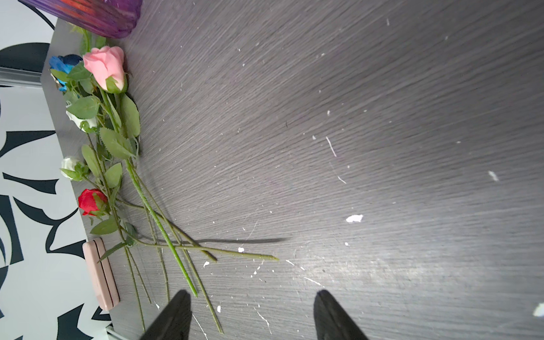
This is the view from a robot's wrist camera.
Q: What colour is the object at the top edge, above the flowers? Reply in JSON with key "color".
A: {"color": "purple"}
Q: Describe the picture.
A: Several long-stemmed flowers, including pink, red, white and blue ones, lie near the edge of a grey wood-grain surface, with part of a purple object at the top and two dark gripper tips at the bottom.
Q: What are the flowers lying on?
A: A grey wood-grain surface
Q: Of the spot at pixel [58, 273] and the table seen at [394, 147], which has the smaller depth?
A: the table seen at [394, 147]
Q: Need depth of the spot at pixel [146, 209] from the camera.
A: roughly 35 cm
